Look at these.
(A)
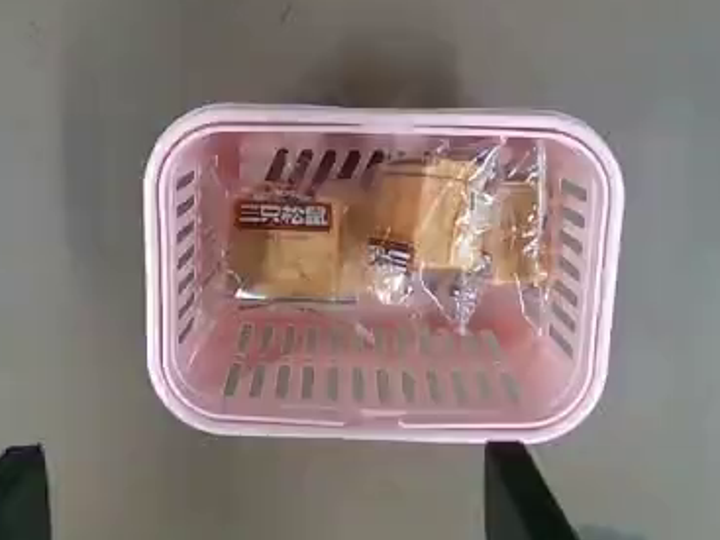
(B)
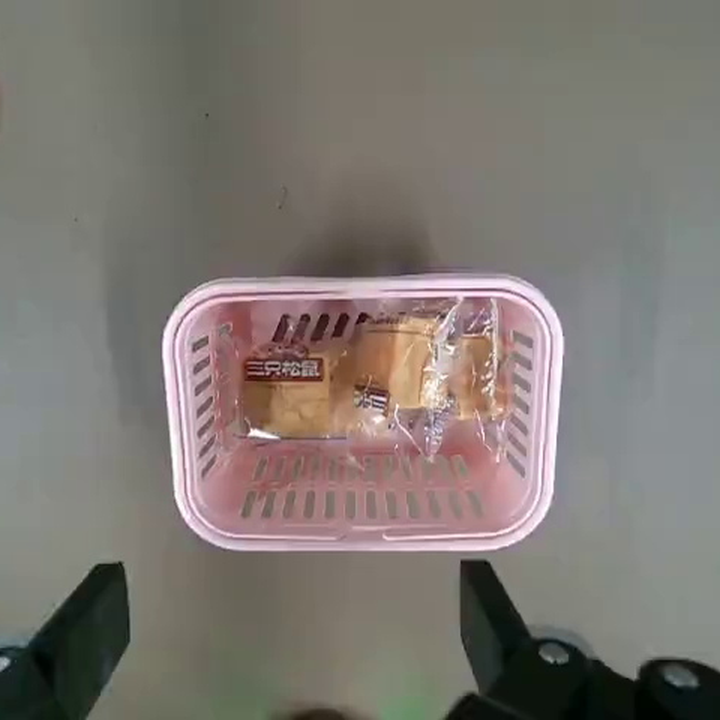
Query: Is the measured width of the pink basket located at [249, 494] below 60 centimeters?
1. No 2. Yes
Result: 2.
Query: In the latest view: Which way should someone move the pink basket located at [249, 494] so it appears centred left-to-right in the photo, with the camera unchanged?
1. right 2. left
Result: 1.
